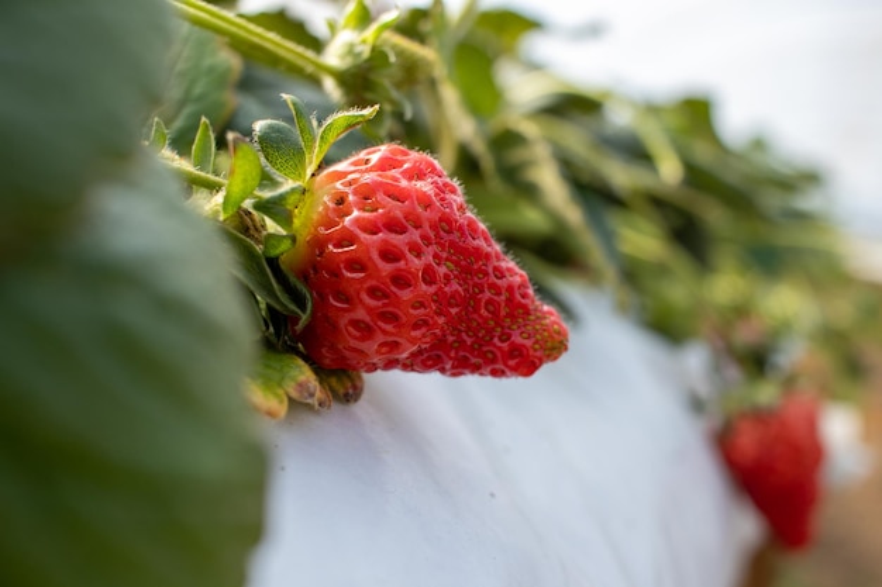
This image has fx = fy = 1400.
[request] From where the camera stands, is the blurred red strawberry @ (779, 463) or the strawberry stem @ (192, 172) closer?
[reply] strawberry stem
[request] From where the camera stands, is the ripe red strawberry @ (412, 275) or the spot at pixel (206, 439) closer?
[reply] spot at pixel (206, 439)
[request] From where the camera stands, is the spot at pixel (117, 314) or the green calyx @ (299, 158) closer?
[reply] spot at pixel (117, 314)
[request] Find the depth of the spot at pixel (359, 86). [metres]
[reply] 0.238
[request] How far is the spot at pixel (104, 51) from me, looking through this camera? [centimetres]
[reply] 13.7
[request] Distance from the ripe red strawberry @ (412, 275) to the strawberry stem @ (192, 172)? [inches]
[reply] 1.3
